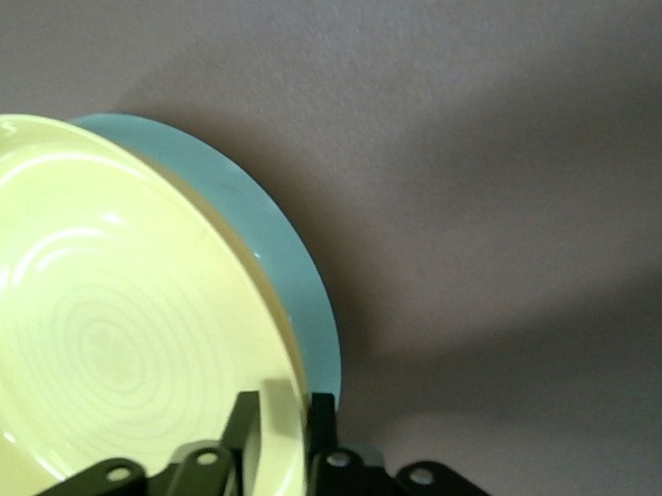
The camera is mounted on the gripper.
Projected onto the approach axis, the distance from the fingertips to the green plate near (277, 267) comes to 1.4 cm.
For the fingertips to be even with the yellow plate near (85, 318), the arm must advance 4.0 cm.
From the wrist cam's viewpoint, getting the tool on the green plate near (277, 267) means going up.
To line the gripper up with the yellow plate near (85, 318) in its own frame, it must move 2.5 cm up.
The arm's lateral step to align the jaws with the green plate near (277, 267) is 0.4 cm to the left.
